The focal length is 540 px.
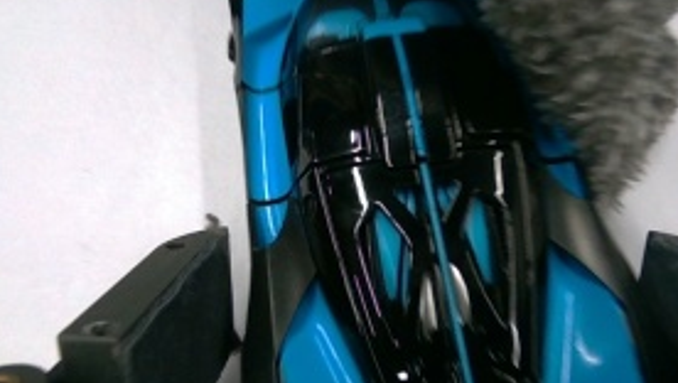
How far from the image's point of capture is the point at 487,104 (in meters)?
0.082

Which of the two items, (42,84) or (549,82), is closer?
(549,82)

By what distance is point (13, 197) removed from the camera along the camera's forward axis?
0.124 m

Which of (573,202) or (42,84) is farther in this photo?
(42,84)

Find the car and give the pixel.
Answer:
(426, 293)

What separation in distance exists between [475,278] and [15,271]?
0.096 meters

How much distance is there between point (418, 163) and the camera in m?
0.078

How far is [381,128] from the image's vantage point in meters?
0.080

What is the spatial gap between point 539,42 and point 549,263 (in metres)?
0.036

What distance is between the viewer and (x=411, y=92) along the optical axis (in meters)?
0.082

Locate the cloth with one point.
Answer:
[583, 35]

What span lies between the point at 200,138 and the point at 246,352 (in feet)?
0.229

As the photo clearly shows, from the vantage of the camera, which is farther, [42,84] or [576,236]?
[42,84]

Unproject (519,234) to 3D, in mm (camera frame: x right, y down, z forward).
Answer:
(26, 6, 75)

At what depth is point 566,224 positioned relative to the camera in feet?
0.249

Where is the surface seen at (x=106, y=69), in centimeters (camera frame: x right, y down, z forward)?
(-5.8, -3.0, 14.0)

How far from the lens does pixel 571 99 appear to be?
0.077 meters

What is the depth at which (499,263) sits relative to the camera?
74mm
